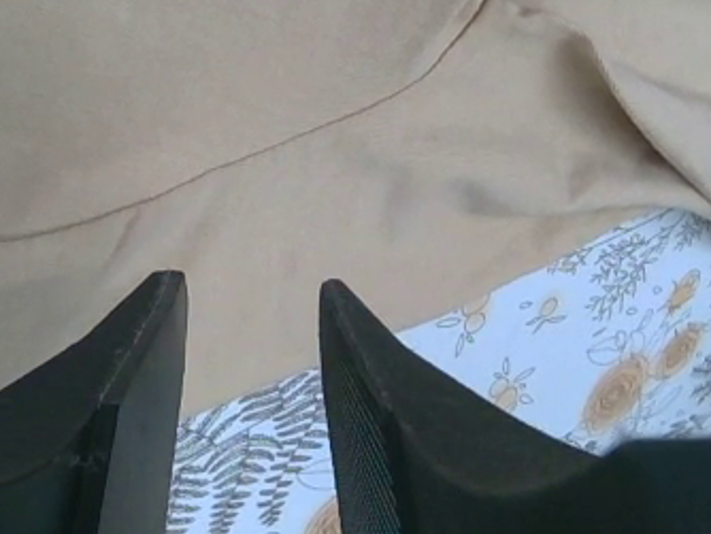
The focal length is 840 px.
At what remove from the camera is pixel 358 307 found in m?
0.123

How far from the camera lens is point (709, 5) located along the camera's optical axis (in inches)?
11.56

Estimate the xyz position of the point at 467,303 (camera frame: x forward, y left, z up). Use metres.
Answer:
(0.281, -0.036, -0.011)

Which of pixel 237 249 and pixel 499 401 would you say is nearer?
pixel 237 249

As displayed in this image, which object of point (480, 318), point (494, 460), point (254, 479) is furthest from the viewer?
point (480, 318)

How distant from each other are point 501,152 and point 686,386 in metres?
0.244

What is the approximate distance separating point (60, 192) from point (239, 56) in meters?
0.049

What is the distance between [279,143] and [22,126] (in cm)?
6.2

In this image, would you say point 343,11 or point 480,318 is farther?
point 480,318

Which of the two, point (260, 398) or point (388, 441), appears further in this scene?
point (260, 398)

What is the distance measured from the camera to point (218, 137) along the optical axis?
0.187 m

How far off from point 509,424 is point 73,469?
4.2cm

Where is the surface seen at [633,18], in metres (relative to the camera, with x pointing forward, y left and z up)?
(0.272, -0.088, 0.080)

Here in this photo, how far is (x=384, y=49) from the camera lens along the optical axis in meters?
0.199

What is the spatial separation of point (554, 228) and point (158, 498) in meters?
0.198

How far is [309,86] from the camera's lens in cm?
19.4

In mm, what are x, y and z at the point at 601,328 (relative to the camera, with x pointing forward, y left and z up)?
(361, -100, -24)

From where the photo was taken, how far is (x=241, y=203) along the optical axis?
20.0 centimetres

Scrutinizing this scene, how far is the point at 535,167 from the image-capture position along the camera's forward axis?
0.254 meters

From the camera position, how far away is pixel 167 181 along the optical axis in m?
0.185

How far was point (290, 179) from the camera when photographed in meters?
0.205

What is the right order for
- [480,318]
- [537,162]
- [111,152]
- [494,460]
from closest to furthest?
[494,460] < [111,152] < [537,162] < [480,318]

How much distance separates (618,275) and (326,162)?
7.18 inches
